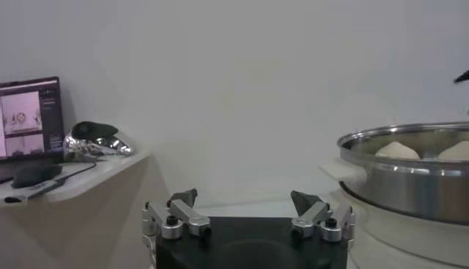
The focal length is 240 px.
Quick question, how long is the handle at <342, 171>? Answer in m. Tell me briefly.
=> It comes to about 0.067 m.
